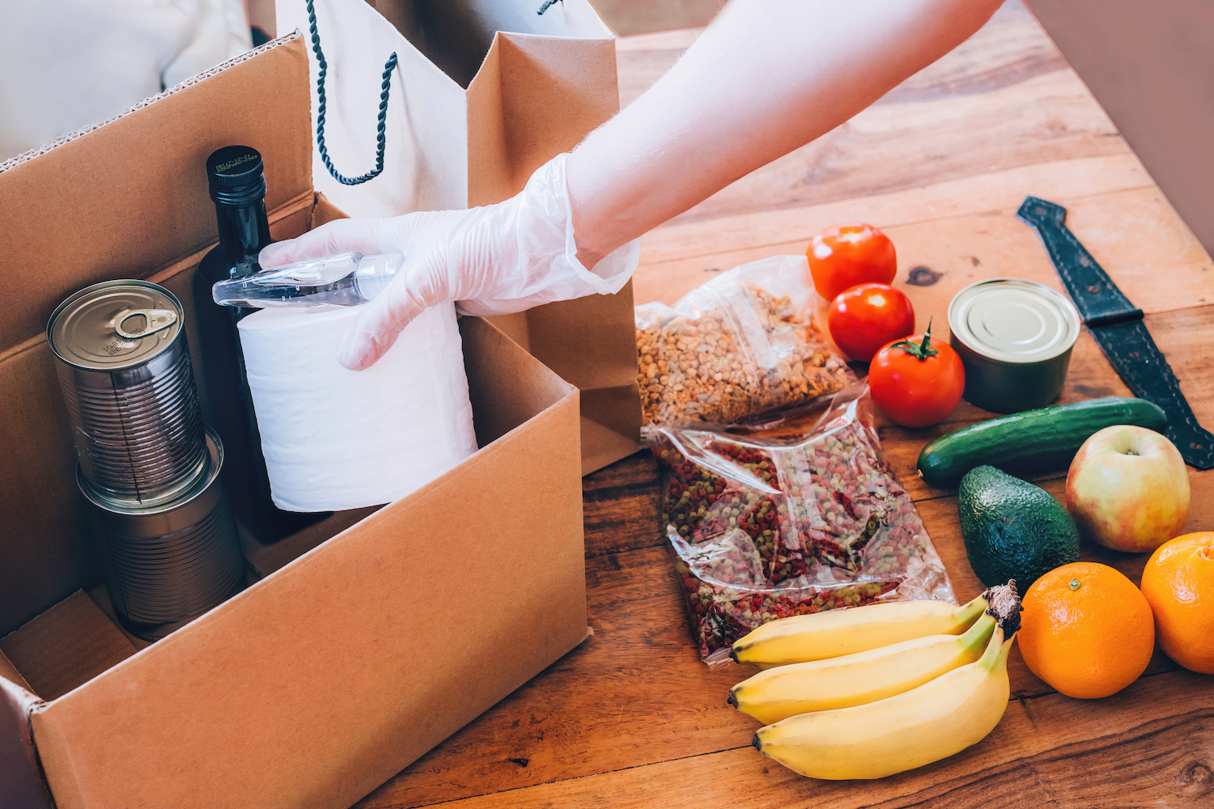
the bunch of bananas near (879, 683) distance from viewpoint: 67.1 cm
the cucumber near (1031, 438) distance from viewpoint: 81.1 cm
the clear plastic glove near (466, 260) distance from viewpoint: 65.1 cm
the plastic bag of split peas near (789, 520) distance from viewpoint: 77.4 cm
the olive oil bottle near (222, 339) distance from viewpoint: 70.9 cm
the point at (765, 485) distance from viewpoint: 78.9 cm
